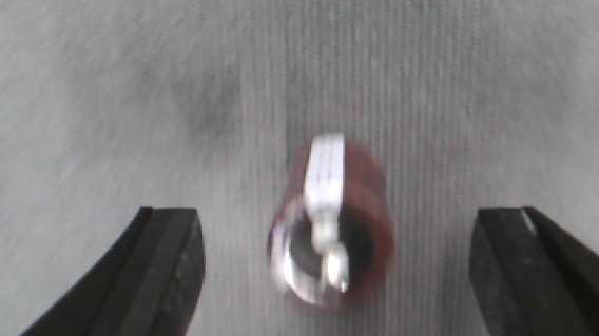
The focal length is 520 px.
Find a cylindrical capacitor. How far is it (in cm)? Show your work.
Position in the image: (331, 234)
Edges: (281, 204), (392, 241)
Size in pixels = √((392 - 281)² + (241 - 204)²) = 117 px
True size ≈ 2.6 cm
Distance = focal length × true size / size in pixels = 520 × 2.6 / 117 = 11.6 cm
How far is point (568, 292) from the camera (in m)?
0.083
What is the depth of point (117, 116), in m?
0.149
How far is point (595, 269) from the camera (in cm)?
8.2
